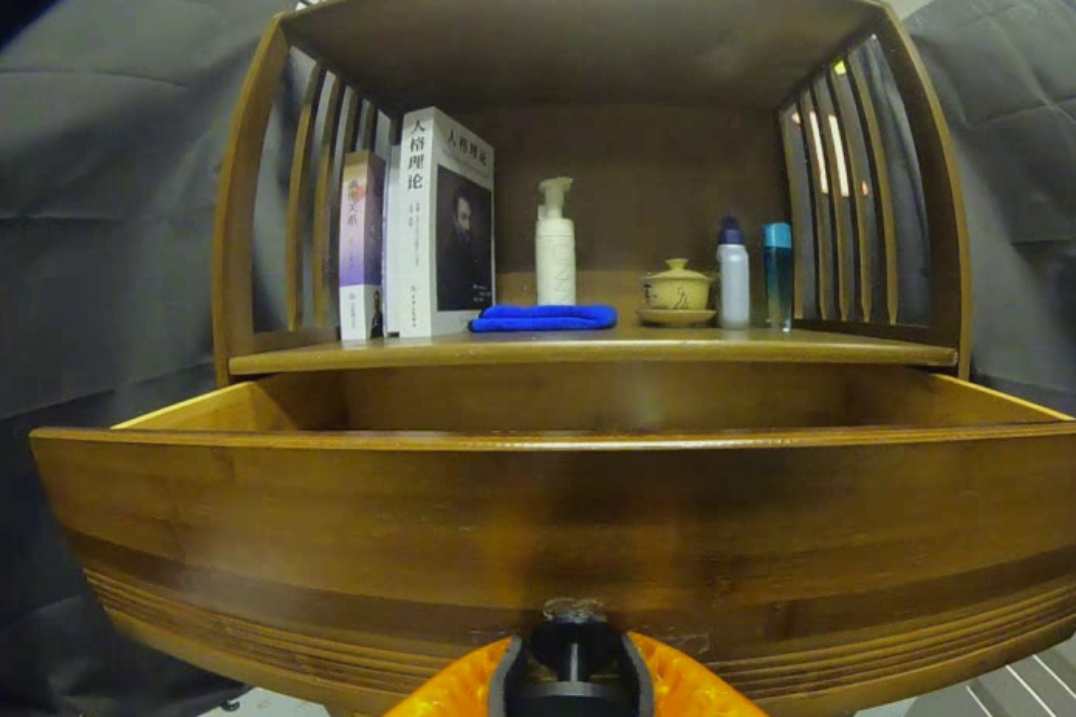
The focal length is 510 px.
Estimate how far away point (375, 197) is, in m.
0.449
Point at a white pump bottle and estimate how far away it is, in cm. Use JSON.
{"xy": [555, 243], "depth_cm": 50.9}
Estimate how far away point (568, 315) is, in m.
0.489
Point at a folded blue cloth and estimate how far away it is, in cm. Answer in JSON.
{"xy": [542, 318], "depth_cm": 48.7}
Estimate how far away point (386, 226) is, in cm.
44.7
